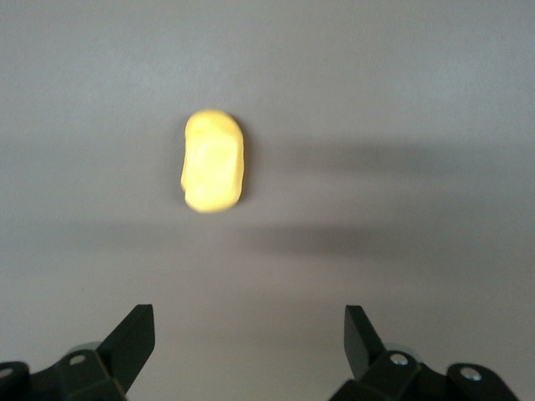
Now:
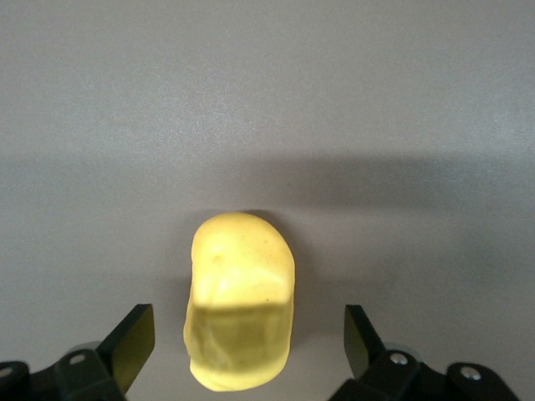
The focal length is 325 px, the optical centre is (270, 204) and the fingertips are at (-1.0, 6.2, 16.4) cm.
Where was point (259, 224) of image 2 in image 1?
[226, 117]
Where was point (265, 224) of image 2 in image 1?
[230, 119]
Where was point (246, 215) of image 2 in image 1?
[221, 111]
